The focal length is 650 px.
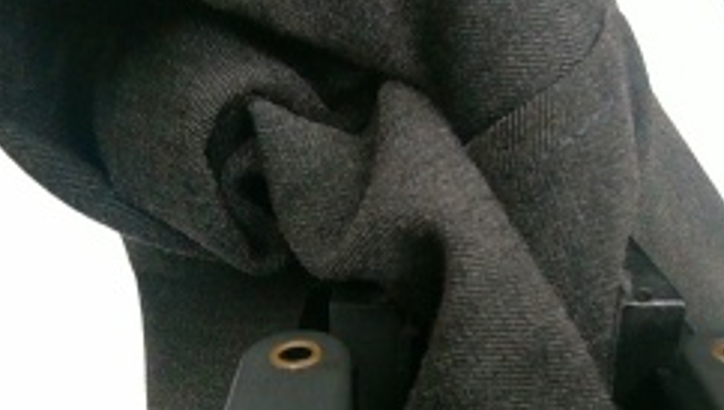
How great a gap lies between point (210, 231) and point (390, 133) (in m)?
0.028

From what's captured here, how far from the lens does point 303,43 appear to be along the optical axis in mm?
87

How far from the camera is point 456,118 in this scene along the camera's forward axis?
0.082 meters

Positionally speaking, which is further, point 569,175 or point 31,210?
point 31,210

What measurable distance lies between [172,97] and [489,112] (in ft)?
0.133

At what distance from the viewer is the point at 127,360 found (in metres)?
0.250

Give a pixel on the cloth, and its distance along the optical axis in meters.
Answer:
(405, 112), 0.082 meters

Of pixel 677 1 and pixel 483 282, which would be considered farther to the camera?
pixel 677 1

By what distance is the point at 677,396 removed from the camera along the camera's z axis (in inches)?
2.74

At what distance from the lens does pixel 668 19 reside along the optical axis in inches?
16.70

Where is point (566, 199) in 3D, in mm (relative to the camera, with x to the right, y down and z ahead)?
(25, -1, 76)

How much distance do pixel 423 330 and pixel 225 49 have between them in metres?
0.044

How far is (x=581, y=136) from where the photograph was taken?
76mm

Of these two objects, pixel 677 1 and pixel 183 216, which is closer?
pixel 183 216

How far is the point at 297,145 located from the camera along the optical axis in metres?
0.084

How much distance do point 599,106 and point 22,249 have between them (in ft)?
0.792

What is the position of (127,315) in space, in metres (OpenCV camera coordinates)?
(-0.091, 0.043, 0.257)

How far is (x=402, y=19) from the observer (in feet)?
0.271
